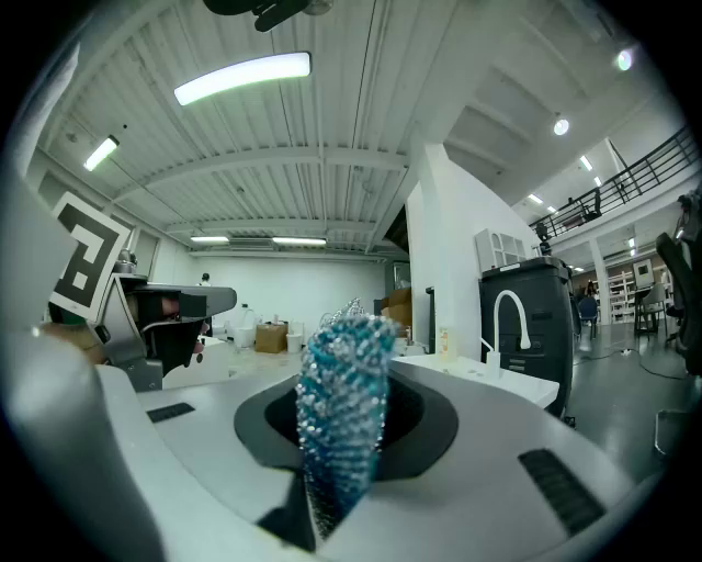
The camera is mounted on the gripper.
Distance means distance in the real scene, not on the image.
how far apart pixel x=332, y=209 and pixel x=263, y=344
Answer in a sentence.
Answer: A string stretched from pixel x=332, y=209 to pixel x=263, y=344 would measure 327 cm.
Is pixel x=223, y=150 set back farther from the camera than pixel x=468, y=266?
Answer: yes
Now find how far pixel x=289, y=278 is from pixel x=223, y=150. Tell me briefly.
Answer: Straight-line distance, pixel x=223, y=150 to pixel x=289, y=278: 325 cm.
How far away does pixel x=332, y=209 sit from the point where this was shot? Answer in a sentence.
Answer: The scene depth at pixel x=332, y=209 is 299 cm.
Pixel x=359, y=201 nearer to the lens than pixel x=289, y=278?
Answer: yes
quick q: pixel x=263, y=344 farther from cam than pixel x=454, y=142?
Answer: yes
